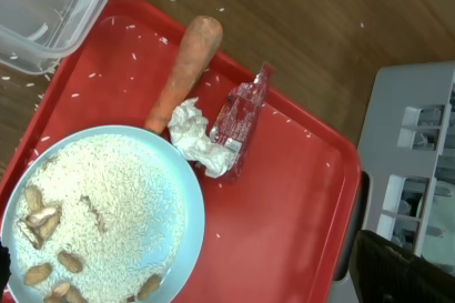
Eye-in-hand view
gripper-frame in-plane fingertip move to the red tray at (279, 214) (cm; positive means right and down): [11.9, 21.7]
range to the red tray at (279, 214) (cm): 43.0
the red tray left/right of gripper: right
